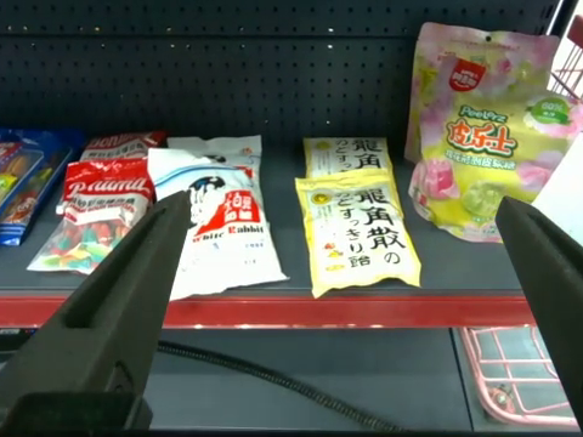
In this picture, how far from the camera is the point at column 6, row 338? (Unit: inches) About 32.7 inches
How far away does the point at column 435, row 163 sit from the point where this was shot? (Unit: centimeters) About 47.3 centimeters
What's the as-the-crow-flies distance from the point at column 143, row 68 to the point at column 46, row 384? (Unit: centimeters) About 57.6 centimeters
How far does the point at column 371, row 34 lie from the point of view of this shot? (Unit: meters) About 0.516 meters
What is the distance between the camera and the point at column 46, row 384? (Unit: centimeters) About 6.7 centimeters
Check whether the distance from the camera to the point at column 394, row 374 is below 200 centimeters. Yes
